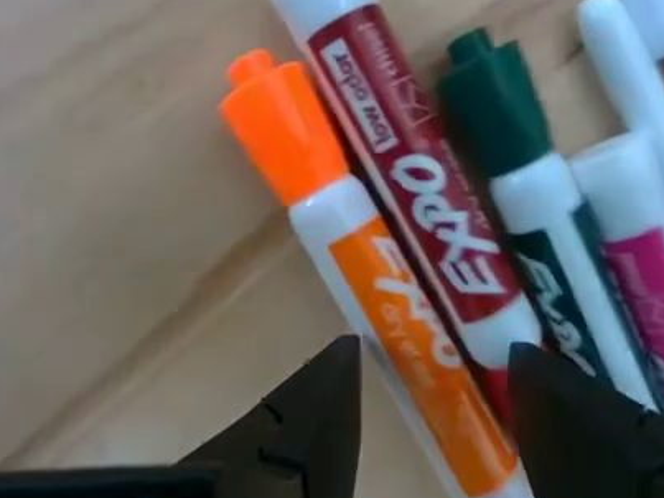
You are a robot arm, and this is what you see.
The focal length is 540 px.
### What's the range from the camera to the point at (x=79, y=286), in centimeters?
12 centimeters.

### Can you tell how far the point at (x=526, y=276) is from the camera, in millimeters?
114 millimeters.

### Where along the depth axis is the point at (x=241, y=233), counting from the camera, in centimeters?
11 centimeters.

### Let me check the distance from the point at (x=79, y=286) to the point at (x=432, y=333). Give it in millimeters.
73 millimeters.

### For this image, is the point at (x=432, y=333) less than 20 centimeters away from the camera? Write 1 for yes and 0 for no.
1

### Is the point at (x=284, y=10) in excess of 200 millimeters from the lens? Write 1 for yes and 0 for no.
0

